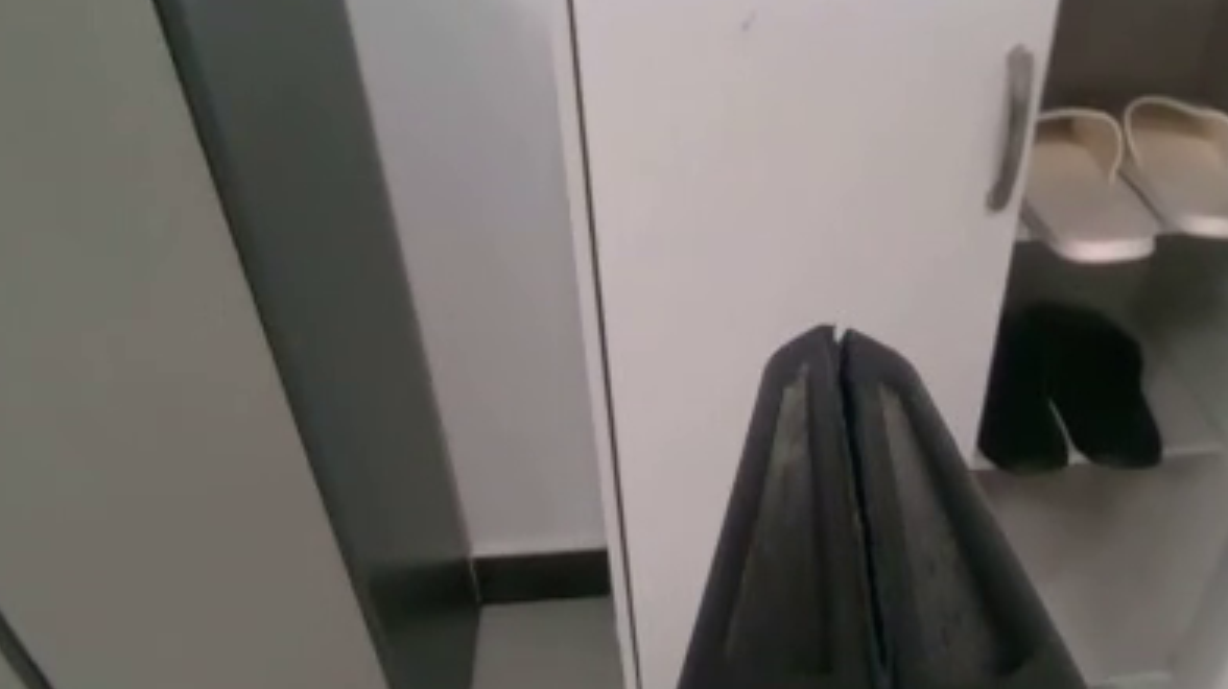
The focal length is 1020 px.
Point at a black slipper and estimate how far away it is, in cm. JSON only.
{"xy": [1088, 349], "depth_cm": 91.8}
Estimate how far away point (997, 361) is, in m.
0.913
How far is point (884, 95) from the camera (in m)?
0.612
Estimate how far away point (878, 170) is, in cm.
64.8
